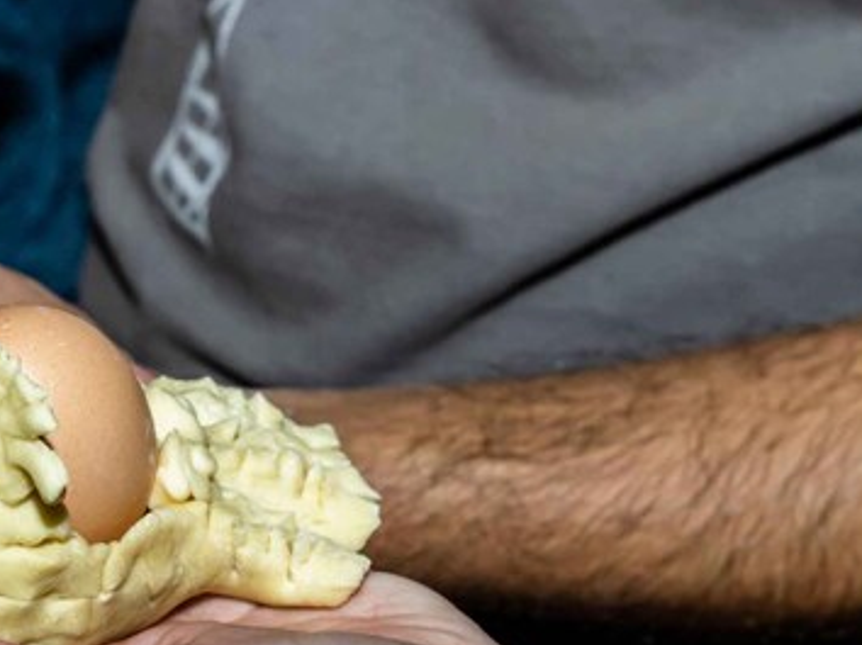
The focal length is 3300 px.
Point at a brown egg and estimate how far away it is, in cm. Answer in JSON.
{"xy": [86, 412], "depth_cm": 69.7}
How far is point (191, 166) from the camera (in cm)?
96.7
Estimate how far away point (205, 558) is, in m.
0.720
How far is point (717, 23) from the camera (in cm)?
86.0
